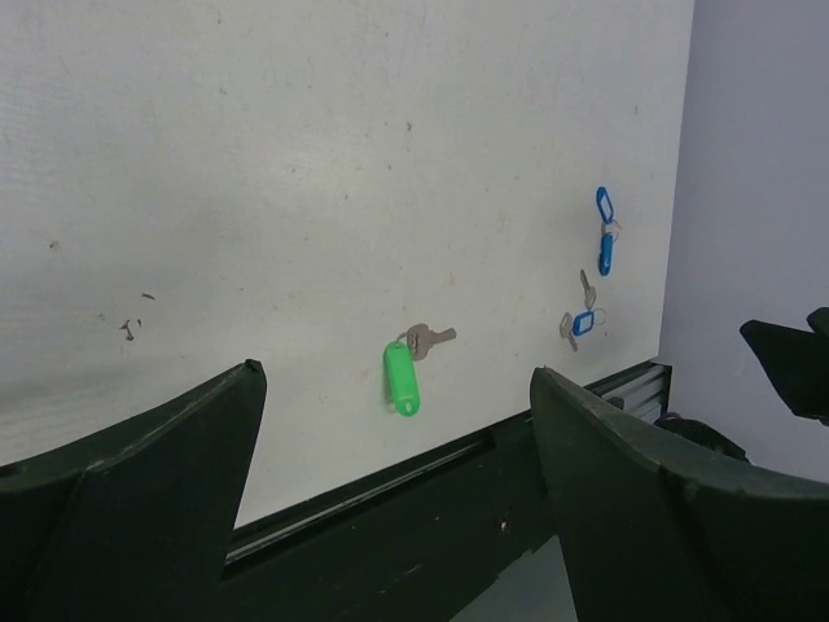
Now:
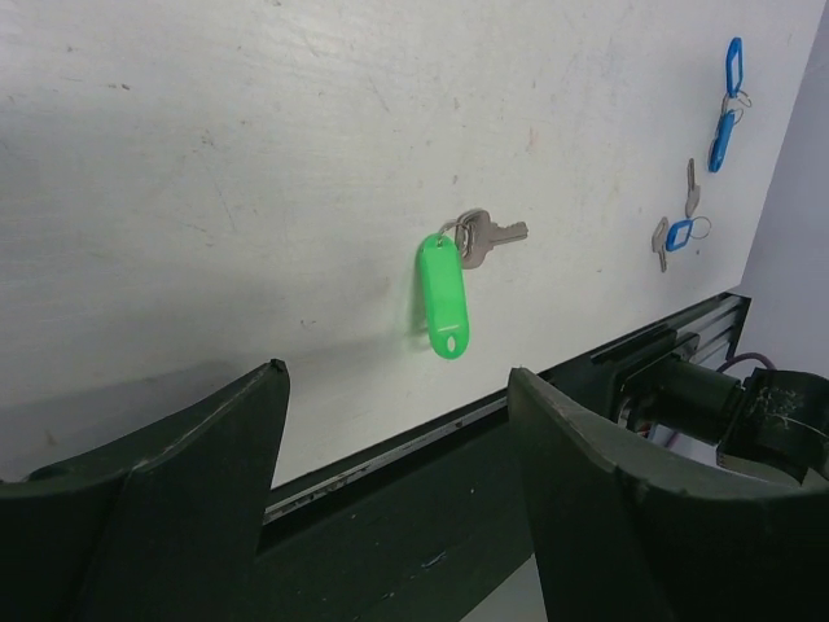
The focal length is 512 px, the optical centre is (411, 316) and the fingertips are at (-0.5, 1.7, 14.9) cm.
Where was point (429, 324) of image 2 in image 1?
[394, 396]
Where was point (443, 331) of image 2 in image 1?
[403, 399]
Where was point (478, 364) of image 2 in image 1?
[430, 422]
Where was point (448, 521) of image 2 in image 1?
[421, 540]
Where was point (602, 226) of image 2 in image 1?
[514, 324]
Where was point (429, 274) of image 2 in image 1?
[392, 365]
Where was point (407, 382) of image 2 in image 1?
[381, 434]
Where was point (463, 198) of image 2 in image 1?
[410, 318]
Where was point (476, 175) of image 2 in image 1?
[417, 304]
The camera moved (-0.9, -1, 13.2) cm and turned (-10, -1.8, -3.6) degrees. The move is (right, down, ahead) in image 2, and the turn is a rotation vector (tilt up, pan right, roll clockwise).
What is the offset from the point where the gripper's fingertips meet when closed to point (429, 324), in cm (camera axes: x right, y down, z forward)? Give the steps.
Match in image 1: (394, 396)
Lens distortion: small
Corrected for the turn = (394, 396) rotated by (10, 1.8, 3.6) degrees = (408, 305)
Shift in x = 408 - 429 = -21 px
Pixels from centre = 408 - 411 = -3 px
Depth = (focal length × move right - pixels from centre × move ahead) / shift = (512 × (-0.9) - (-3) × 13.2) / (-21) = (-460.8 - (-39.6)) / (-21) = -421.2 / (-21) = 20.1 cm
Right of the camera = (x - centre x) × depth / focal length = (429 - 411) × 20.1 / 512 = 0.7 cm
Down from the camera = (y - centre y) × depth / focal length = (324 - 316) × 20.1 / 512 = 0.3 cm
From the fingertips = (right, down, depth) - fingertips = (0.7, 0.3, 20.1) - (-0.5, 1.7, 14.9) = (1.2, -1.4, 5.2) cm
Is that point where the fingertips would close? no
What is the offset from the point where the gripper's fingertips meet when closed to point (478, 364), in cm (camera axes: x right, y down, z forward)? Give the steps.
Match in image 1: (430, 422)
Lens distortion: small
Corrected for the turn = (430, 422) rotated by (10, 1.8, 3.6) degrees = (442, 333)
Shift in x = 442 - 478 = -36 px
Pixels from centre = 442 - 411 = 31 px
Depth = (focal length × move right - pixels from centre × move ahead) / shift = (512 × (-0.9) - 31 × 13.2) / (-36) = (-460.8 - 409.2) / (-36) = -870 / (-36) = 24.2 cm
Right of the camera = (x - centre x) × depth / focal length = (478 - 411) × 24.2 / 512 = 3.2 cm
Down from the camera = (y - centre y) × depth / focal length = (364 - 316) × 24.2 / 512 = 2.3 cm
From the fingertips = (right, down, depth) - fingertips = (3.2, 2.3, 24.2) - (-0.5, 1.7, 14.9) = (3.7, 0.6, 9.3) cm
Is that point where the fingertips would close? no
